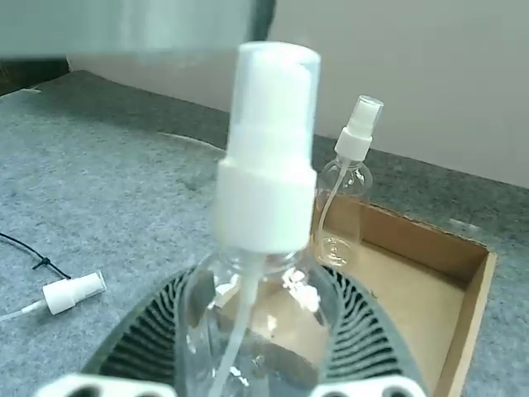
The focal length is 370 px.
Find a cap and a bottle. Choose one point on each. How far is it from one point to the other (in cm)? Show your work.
Cap: at (267, 175), depth ~ 8.6 cm
Bottle: at (258, 314), depth ~ 9.6 cm
Offset across the image ~ 3.5 cm
Depth offset = 9.6 - 8.6 = 1.0 cm
Total distance = sqrt(offset across the image**2 + depth offset**2) = sqrt(3.5**2 + 1.0**2) = 3.6 cm
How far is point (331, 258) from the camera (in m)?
0.331
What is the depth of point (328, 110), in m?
0.490
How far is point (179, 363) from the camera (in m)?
0.087
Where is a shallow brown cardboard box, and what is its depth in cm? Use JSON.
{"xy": [428, 275], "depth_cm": 32.1}
